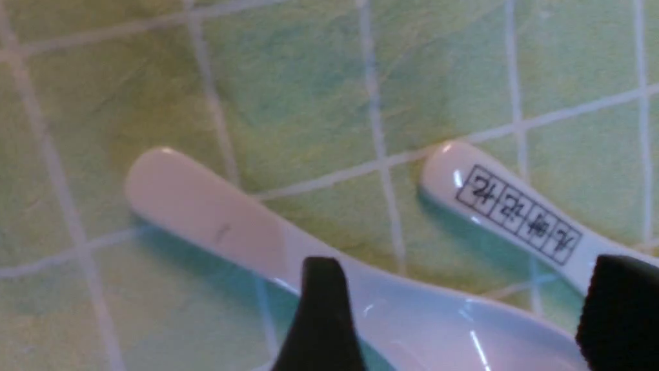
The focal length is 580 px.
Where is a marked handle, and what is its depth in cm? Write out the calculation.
Pixel: (516, 209)
Opposite edges: (514, 244), (543, 197)
Size in pixels = √((543 − 514)² + (244 − 197)²) = 55 px
Actual size ≈ 1.5 cm
Depth = focal length × actual size ÷ size in pixels = 580 × 1.5 ÷ 55 = 15.8 cm
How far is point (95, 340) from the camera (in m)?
0.14
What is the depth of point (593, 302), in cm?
10.8
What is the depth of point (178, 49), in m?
0.13
